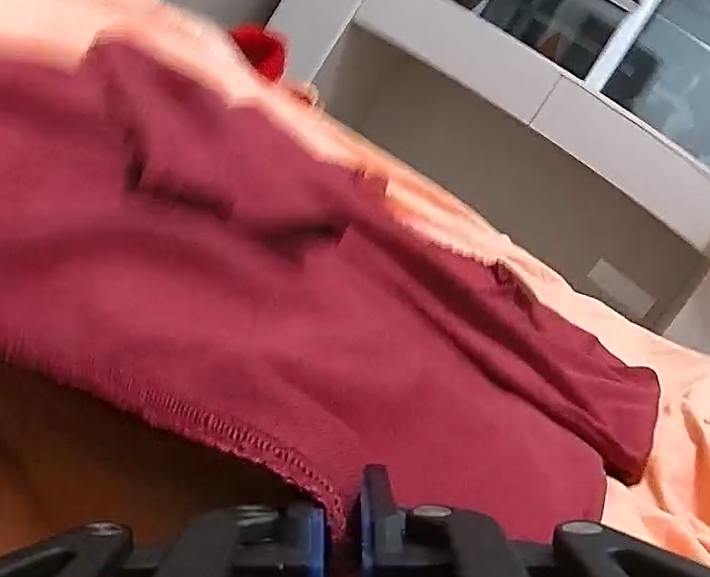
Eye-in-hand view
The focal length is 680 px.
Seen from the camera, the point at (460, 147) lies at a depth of 257 cm.
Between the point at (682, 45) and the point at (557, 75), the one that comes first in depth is the point at (557, 75).
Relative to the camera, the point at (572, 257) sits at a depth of 245 cm.
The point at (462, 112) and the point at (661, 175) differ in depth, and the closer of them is the point at (661, 175).
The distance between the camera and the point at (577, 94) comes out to 190 cm.
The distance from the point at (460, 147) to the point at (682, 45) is 108 cm.
